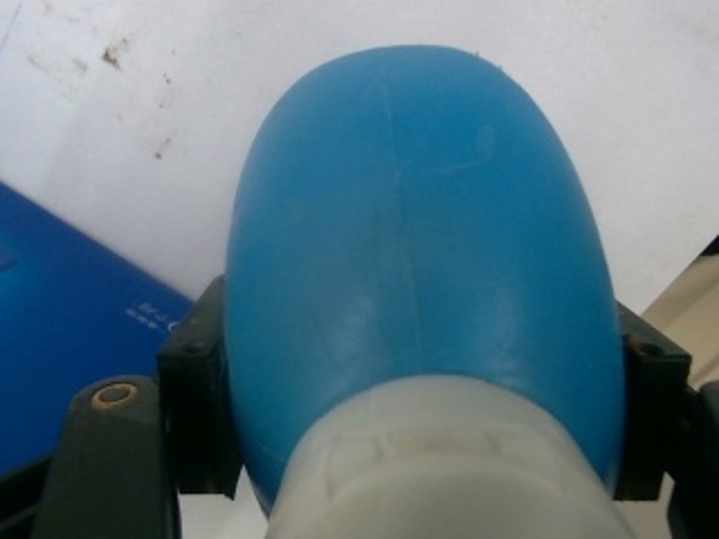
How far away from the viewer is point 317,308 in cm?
7.0

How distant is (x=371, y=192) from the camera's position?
0.074 metres

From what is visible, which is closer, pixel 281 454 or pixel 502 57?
pixel 281 454

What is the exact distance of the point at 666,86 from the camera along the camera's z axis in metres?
0.194

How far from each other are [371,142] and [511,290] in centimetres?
3.1

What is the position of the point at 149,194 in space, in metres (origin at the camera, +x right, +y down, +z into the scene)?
(-0.092, -0.033, 0.212)

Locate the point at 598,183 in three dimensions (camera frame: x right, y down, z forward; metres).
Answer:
(0.100, -0.036, 0.205)

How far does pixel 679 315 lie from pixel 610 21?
267 mm

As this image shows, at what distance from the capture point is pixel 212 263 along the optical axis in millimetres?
221

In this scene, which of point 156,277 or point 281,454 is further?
point 156,277

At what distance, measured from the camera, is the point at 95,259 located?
0.679 feet

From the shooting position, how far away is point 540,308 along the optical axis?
0.069 meters

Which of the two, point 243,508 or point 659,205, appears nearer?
point 659,205

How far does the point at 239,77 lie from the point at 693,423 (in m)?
0.188

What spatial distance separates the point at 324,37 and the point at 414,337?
16.3 cm

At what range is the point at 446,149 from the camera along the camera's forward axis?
76 mm

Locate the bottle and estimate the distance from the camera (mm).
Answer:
(414, 236), 71 mm

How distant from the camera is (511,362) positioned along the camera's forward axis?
6.6 centimetres
